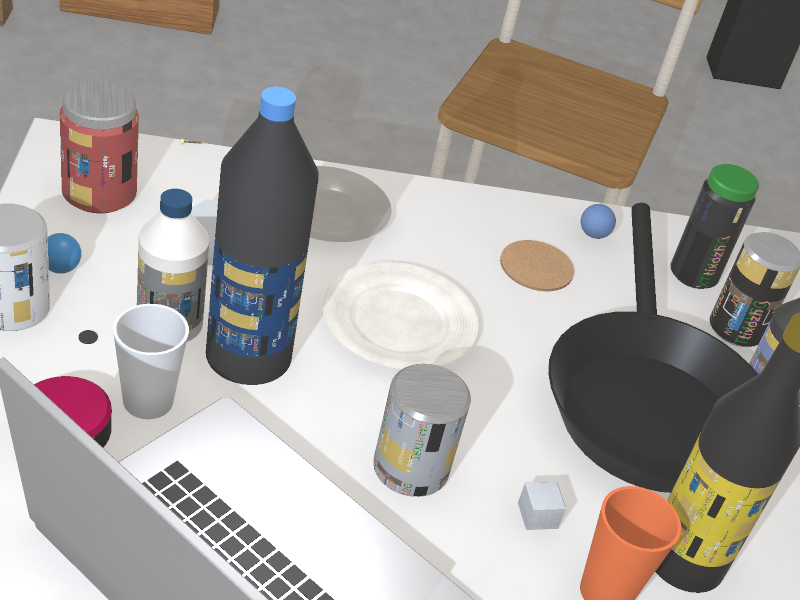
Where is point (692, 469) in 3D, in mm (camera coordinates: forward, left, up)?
(1035, -252, -146)

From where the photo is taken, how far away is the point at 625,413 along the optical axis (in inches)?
49.31

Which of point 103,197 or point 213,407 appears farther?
point 103,197

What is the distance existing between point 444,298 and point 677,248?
1.005 ft

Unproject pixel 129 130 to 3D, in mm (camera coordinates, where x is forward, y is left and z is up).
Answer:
(1302, 293, 184)

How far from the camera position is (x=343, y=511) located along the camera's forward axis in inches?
42.76

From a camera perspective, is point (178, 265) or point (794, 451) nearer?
point (794, 451)

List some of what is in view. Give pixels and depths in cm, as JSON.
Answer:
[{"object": "can", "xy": [755, 288], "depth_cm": 131.3}, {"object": "cube", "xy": [541, 505], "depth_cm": 110.3}]

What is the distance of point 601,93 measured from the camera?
2.72m

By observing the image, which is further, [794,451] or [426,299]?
[426,299]

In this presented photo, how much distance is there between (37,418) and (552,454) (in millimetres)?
529

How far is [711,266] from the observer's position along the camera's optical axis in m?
1.41

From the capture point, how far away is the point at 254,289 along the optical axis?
1.12 metres

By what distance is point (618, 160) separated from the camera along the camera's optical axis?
252.4 centimetres

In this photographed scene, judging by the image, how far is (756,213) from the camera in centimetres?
329.6

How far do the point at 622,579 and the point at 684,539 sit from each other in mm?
80

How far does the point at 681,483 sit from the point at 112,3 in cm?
282.2

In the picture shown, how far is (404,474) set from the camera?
1104 mm
